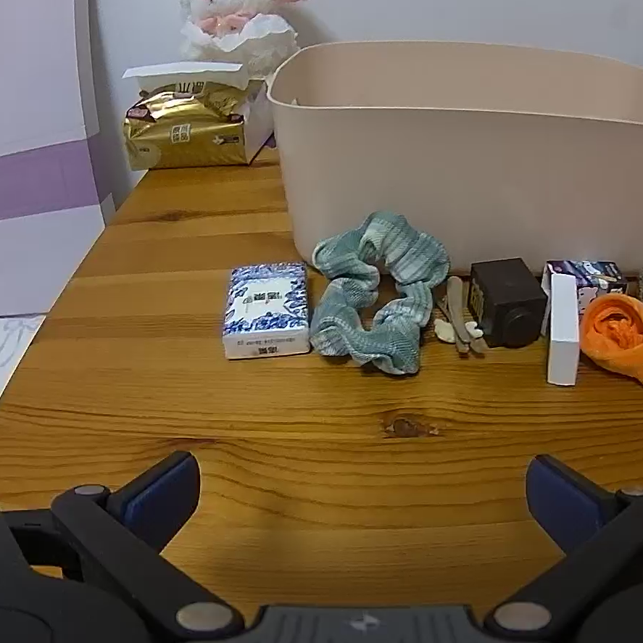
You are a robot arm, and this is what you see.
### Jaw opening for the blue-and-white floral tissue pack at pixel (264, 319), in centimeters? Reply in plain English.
The breadth of the blue-and-white floral tissue pack at pixel (264, 319) is about 4.8 centimeters.

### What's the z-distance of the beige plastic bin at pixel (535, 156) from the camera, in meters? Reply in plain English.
Seen from the camera, the beige plastic bin at pixel (535, 156) lies at a depth of 0.281 meters.

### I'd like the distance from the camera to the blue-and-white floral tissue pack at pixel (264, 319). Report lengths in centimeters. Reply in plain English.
Seen from the camera, the blue-and-white floral tissue pack at pixel (264, 319) lies at a depth of 29.6 centimeters.

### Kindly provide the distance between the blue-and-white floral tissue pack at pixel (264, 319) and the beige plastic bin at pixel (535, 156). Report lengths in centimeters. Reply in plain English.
In the real scene, the blue-and-white floral tissue pack at pixel (264, 319) and the beige plastic bin at pixel (535, 156) are separated by 17.6 centimeters, point to point.

